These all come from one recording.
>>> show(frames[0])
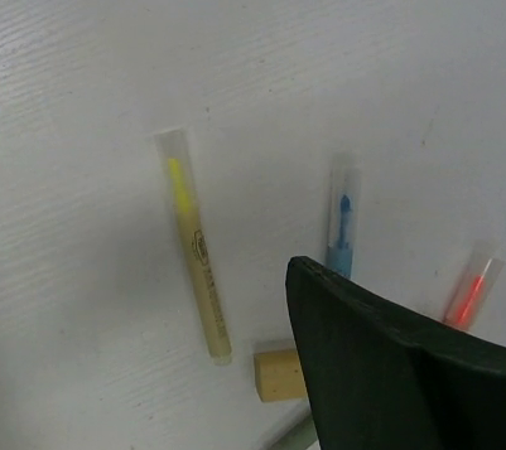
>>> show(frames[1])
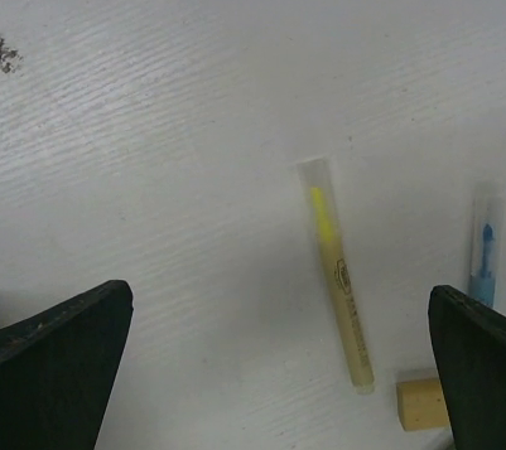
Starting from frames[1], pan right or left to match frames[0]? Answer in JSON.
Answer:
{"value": "right"}
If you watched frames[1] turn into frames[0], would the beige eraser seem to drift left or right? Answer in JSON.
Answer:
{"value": "left"}
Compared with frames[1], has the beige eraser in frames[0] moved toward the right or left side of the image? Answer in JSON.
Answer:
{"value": "left"}
